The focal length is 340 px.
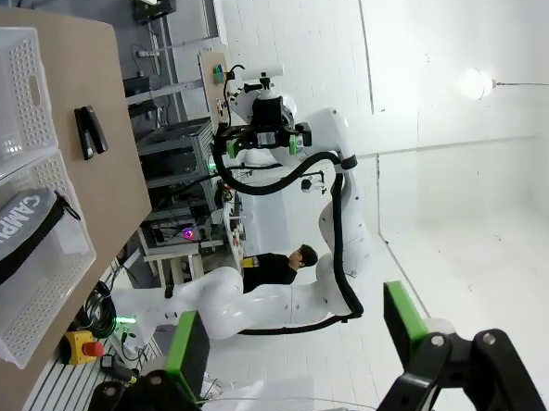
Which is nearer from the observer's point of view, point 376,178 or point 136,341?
point 136,341

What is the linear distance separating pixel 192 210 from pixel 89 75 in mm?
2107

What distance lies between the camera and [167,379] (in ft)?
0.31

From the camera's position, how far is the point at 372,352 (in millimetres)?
3021

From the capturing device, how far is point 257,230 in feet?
9.25

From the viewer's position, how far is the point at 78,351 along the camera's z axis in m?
0.62

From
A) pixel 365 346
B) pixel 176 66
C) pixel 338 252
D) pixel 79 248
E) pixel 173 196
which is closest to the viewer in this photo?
pixel 79 248

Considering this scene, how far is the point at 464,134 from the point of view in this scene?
404.7 cm

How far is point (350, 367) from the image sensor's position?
290.7cm

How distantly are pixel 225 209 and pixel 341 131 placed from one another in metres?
1.89

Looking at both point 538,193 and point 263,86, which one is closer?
point 263,86

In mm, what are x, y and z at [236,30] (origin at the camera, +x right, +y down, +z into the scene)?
(-439, -2001, 3474)

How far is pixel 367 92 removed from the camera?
3.82 meters

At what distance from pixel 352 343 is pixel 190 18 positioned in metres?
3.96

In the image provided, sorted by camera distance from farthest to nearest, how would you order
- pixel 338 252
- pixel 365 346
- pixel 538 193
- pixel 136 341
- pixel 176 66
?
pixel 538 193 → pixel 176 66 → pixel 365 346 → pixel 136 341 → pixel 338 252

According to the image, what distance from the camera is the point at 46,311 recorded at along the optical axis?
16.11 inches

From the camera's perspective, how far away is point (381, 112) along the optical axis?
12.893ft

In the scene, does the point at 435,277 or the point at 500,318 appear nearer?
the point at 500,318

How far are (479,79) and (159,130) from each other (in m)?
3.75

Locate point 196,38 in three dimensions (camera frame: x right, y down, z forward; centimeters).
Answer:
(-90.4, -190.5, 345.3)

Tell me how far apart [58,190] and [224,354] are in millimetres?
3302

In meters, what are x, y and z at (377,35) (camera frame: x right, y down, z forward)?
(1.209, -2.015, 3.507)

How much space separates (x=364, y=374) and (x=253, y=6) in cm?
403.0
